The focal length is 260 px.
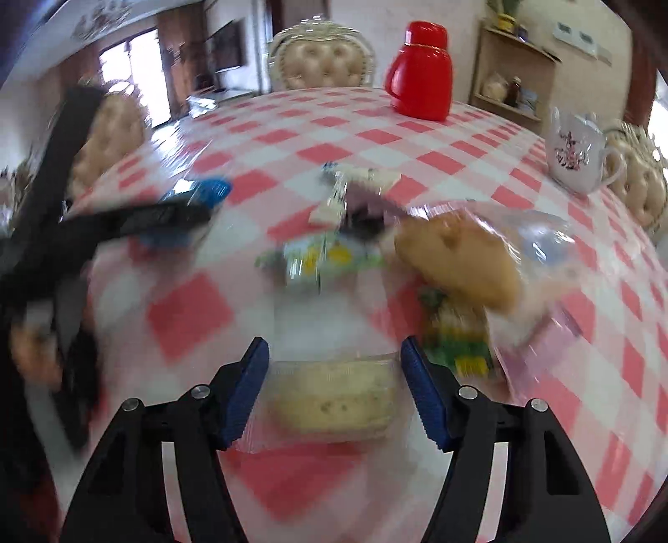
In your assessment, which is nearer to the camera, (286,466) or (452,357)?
(286,466)

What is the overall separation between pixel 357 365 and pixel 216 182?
187 mm

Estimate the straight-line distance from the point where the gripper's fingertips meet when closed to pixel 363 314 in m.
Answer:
0.034

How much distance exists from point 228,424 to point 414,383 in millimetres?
72

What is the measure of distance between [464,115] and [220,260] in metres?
0.711

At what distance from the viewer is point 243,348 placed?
0.459 feet

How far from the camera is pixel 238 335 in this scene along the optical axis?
14.5cm

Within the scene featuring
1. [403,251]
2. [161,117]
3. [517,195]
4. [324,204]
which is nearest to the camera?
[403,251]

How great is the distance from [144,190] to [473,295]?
0.391 m

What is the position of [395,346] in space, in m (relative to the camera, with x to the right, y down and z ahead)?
(0.035, 0.040, 0.142)

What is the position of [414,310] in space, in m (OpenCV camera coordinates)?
(0.050, 0.021, 0.158)

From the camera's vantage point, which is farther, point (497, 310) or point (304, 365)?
point (304, 365)

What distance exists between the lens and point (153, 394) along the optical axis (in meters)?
0.115

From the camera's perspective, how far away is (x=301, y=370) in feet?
0.404

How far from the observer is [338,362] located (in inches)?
4.98

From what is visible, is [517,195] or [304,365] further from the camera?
[517,195]

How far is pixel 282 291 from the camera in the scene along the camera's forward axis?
0.546ft

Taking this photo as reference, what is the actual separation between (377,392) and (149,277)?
191mm

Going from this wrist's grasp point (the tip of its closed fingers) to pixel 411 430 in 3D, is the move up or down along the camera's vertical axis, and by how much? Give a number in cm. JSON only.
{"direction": "down", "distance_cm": 4.1}

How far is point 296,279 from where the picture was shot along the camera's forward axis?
13.9 cm

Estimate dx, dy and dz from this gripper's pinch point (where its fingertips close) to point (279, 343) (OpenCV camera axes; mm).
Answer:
(-33, 2, 13)

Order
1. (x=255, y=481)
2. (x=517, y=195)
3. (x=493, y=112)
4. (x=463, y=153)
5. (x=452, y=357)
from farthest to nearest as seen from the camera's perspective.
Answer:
(x=493, y=112) → (x=463, y=153) → (x=517, y=195) → (x=452, y=357) → (x=255, y=481)

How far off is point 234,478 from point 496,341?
172 millimetres

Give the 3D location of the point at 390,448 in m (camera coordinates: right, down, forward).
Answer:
(0.028, 0.085, 0.105)

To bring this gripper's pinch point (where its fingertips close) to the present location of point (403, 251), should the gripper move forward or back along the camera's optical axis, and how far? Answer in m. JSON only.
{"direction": "forward", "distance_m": 0.034}

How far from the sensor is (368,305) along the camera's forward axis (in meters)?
0.160

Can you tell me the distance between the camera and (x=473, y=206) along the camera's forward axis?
0.126 meters
